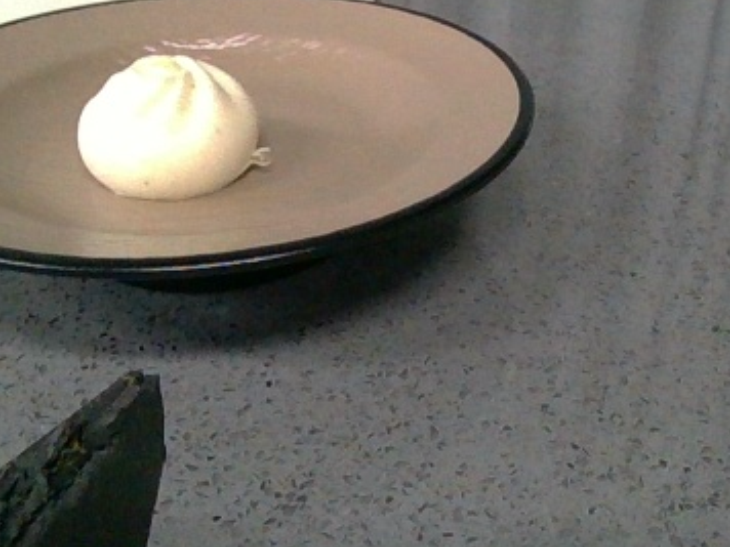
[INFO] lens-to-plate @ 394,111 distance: 313 millimeters
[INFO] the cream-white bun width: 57 millimeters
